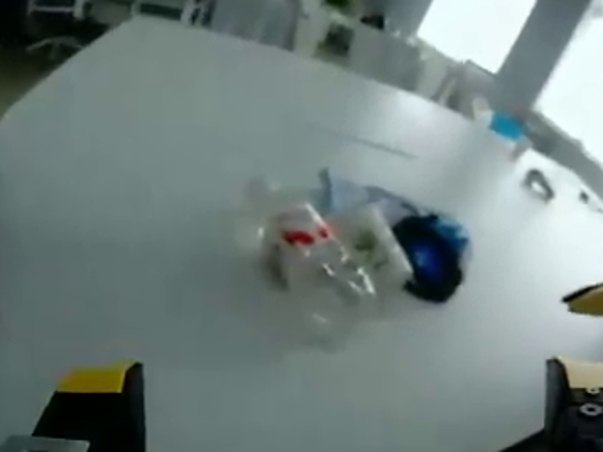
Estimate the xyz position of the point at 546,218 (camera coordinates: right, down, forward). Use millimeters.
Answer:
(638, -15, 783)

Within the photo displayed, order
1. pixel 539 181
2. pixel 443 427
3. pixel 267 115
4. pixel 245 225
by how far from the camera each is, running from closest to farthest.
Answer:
pixel 443 427
pixel 245 225
pixel 267 115
pixel 539 181

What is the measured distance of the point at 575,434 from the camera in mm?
56

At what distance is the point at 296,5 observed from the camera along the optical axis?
1.55 meters

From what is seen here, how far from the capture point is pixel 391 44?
161.4 cm

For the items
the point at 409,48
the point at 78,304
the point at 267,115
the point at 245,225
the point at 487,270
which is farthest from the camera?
the point at 409,48

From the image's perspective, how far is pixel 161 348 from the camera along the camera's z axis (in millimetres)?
239

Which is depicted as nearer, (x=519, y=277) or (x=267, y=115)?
(x=519, y=277)

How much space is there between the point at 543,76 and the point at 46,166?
3263 millimetres

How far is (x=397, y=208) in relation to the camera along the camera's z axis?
1.409 ft

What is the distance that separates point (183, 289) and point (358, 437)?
0.18 m

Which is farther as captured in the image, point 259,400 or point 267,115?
point 267,115

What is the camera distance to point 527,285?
1.593ft

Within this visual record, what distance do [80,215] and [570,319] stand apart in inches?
27.18

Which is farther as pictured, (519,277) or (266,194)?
(519,277)

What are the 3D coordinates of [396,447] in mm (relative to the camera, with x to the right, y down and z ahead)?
(69, 174, 233)

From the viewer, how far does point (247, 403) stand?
23.1cm

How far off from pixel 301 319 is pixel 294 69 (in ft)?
2.61

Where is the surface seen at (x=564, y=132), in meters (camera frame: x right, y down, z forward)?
(2.003, -0.712, 2.138)

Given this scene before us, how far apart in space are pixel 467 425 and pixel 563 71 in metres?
3.05

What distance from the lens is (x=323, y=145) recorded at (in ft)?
1.96

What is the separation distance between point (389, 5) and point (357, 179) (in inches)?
213.09

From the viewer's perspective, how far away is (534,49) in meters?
2.38
